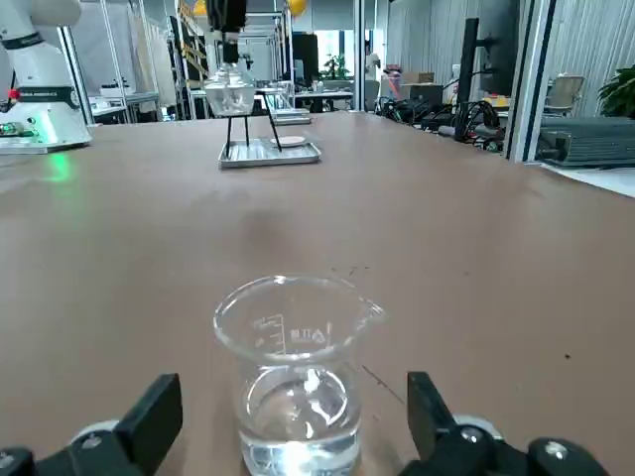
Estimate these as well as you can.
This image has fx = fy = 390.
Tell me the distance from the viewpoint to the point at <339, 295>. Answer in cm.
28.4

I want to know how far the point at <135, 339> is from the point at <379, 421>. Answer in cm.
16.3

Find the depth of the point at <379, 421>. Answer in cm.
18.3

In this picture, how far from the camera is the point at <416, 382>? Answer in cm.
12.5

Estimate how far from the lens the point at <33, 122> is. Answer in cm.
92.3

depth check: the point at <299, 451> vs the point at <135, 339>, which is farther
point at <135, 339>

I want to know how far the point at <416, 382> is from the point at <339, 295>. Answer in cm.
15.9

